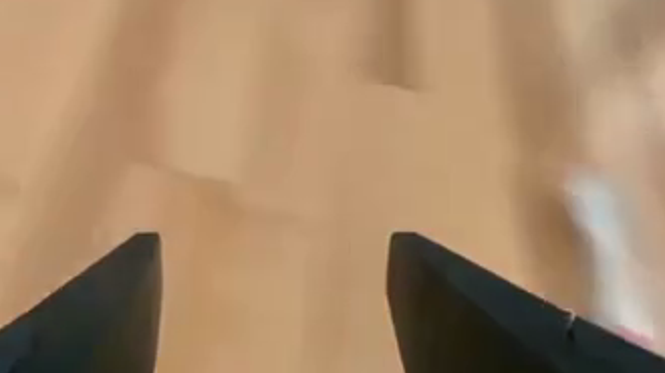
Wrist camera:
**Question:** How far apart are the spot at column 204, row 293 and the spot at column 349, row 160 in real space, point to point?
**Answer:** approximately 100 millimetres

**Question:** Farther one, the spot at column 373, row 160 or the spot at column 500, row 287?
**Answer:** the spot at column 373, row 160

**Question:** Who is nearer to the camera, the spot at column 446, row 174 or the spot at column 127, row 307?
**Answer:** the spot at column 127, row 307

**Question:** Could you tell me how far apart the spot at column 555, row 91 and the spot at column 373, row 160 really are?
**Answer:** approximately 124 millimetres

